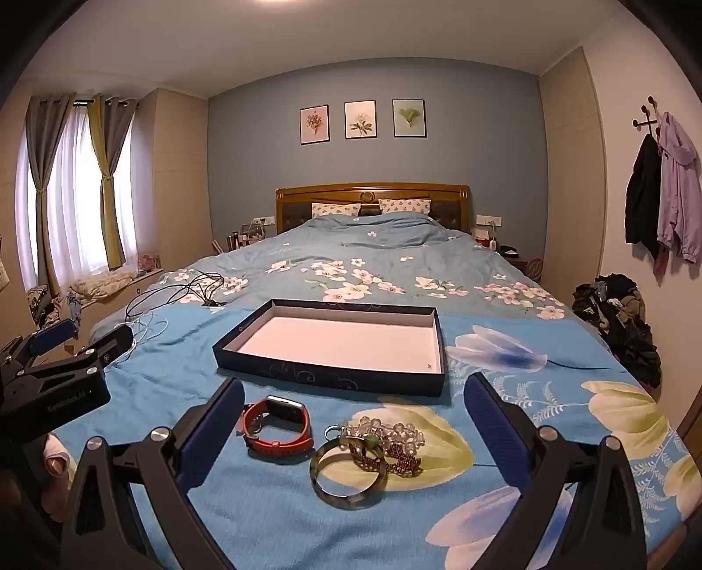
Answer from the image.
depth excess of the empty box at (334, 377) over the blue blanket at (272, 518) (inches) = 5.8
point (405, 309) z distance from camera (inches) = 17.7
less depth (point (320, 117) vs the watch at (277, 428)) = watch at (277, 428)
depth at point (324, 527) (inches) = 5.7
far object point (161, 268) vs point (468, 268) = point (161, 268)
point (533, 245) depth value (inches) = 85.8
est. distance point (161, 268) to the blue blanket at (272, 518) (inches) = 108.9
depth to point (370, 535) (inches) = 5.4
